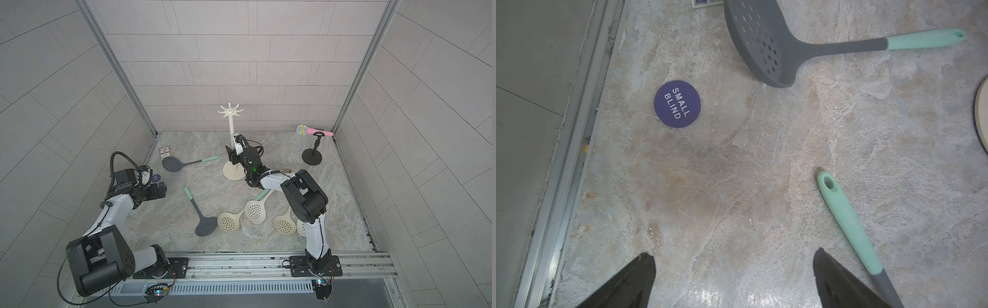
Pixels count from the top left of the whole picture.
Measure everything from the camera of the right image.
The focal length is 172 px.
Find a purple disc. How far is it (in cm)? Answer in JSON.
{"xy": [677, 104], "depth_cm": 17.7}
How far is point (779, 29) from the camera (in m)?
0.192
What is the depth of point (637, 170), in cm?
16.9
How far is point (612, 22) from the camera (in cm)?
20.1
